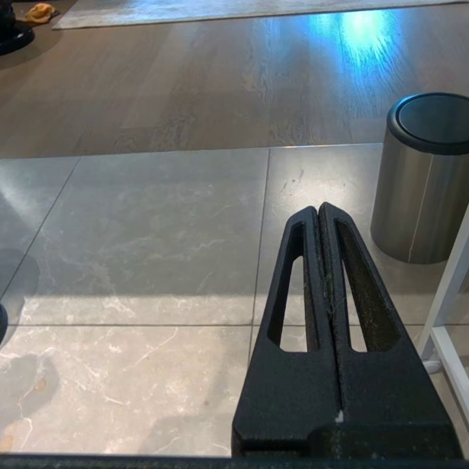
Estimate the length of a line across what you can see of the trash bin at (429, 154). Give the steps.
Physical size ≈ 35.5 cm
Edges: (393, 257), (451, 94)
Apparent size = √((451 − 393)² + (257 − 94)²) = 173 px
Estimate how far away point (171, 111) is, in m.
1.415
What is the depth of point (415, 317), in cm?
84.5
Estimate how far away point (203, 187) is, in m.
1.148
